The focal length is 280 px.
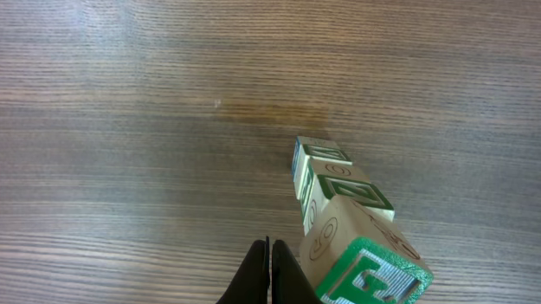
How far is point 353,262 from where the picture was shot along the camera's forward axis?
0.09m

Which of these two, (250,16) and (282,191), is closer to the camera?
(250,16)

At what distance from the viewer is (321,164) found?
16.1cm

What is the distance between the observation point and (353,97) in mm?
221

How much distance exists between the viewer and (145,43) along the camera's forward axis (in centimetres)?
21.4

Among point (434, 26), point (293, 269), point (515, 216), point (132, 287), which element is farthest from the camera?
point (132, 287)

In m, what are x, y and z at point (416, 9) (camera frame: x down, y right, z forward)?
(-0.104, 0.107, 0.203)

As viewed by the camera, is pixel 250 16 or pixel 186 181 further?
pixel 186 181

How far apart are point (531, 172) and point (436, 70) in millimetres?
122

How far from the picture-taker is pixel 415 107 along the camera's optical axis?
22.1 centimetres

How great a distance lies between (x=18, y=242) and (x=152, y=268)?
0.13 metres

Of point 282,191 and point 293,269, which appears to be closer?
point 293,269

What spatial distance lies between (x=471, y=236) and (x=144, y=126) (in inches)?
11.87

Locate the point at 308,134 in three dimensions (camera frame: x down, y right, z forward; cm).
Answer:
(-1.4, 3.1, 23.0)

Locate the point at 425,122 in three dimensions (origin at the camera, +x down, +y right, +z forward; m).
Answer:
(-0.024, 0.124, 0.224)

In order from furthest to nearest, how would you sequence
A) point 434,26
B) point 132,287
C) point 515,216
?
point 132,287 > point 515,216 > point 434,26

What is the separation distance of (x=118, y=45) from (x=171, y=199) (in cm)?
13.3

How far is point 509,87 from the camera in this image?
21.5cm

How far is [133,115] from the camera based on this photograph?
0.23 meters

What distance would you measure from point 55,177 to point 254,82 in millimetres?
196

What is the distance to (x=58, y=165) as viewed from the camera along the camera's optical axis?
0.24 metres

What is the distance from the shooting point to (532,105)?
21.9cm

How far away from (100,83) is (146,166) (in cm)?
7.6
